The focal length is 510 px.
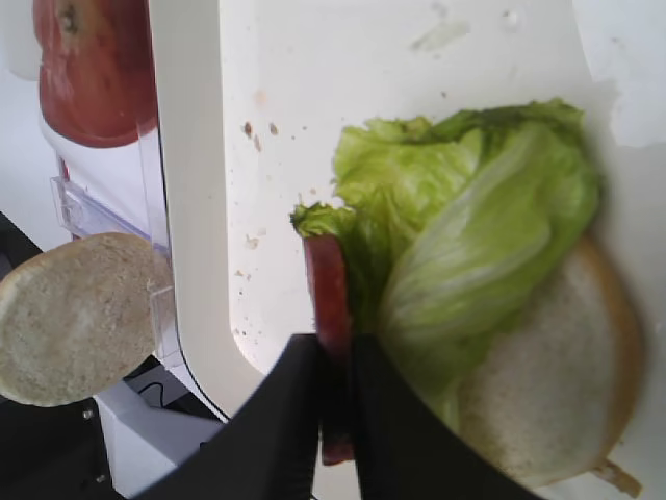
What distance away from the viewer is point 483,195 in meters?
0.10

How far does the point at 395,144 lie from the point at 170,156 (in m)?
0.12

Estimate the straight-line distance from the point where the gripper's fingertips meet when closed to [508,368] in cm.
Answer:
4.6

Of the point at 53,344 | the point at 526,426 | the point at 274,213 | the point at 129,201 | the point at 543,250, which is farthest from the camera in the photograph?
the point at 129,201

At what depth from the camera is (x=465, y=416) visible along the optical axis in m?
0.13

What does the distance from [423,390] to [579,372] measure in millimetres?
37

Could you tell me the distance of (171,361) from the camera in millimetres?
261

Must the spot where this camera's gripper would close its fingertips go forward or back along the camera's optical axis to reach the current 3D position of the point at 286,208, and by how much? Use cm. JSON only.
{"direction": "forward", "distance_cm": 7.9}

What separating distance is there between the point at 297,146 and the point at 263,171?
0.02 m

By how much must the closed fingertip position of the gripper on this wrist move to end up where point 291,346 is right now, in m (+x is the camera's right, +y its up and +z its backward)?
(-0.009, 0.009, 0.011)

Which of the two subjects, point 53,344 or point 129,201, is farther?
point 129,201

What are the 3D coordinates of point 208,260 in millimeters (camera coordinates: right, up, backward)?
(-59, -12, -234)

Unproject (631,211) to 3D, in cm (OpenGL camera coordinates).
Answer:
(6.6, 0.5, -11.5)

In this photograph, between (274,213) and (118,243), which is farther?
(118,243)

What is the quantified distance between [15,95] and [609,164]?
0.40 meters

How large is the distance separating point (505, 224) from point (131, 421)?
1.150ft

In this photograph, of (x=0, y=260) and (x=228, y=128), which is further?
(x=0, y=260)

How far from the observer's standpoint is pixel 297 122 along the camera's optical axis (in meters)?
0.18

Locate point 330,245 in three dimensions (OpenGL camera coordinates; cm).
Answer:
(-0.1, -0.2, -11.3)

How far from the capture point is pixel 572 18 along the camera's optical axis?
111 millimetres

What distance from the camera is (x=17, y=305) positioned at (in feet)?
0.73

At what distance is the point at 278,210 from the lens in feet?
0.66

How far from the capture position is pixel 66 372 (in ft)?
0.82

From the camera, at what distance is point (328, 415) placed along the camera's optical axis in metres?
0.11

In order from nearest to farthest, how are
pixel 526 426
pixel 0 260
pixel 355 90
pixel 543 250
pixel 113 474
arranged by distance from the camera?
pixel 543 250
pixel 526 426
pixel 355 90
pixel 113 474
pixel 0 260

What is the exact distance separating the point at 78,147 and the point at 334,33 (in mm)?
222

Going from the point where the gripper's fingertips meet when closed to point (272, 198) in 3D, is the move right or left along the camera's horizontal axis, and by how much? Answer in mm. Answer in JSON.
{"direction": "left", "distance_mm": 25}
